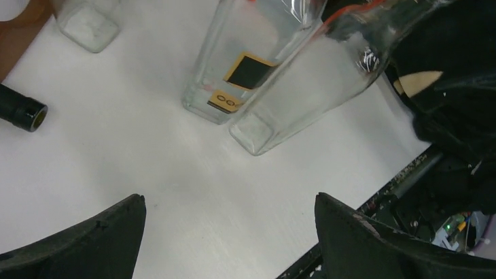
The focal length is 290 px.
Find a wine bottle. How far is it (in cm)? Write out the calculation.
Location: (339, 64)
Opposite edges: (313, 35), (366, 88)
Size in pixels = sqrt((366 - 313)**2 + (88 - 35)**2) = 75 px
Physical size ~ 5.2 cm
Depth = focal length * physical size / size in pixels = 290 * 5.2 / 75 = 20.1 cm
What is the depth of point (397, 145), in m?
0.46
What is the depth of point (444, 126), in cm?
46.4
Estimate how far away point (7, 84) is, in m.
0.29
